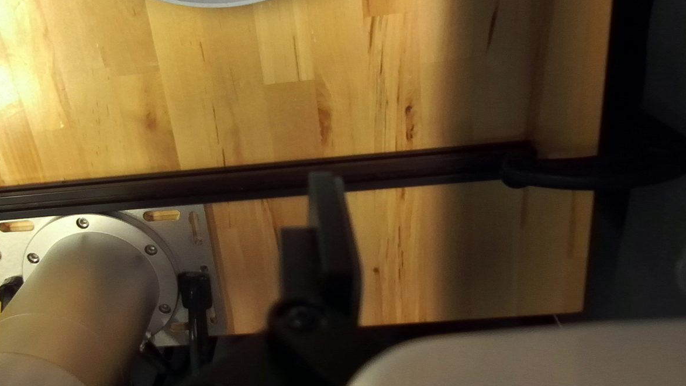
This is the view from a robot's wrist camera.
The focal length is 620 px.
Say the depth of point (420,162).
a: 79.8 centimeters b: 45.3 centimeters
b
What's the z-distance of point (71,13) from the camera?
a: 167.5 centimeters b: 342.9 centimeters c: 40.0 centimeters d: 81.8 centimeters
c
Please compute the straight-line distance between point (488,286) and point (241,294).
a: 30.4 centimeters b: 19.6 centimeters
b
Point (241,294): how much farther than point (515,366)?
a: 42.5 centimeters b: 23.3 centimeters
a
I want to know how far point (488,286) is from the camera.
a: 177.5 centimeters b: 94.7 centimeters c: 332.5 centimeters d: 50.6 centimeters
d
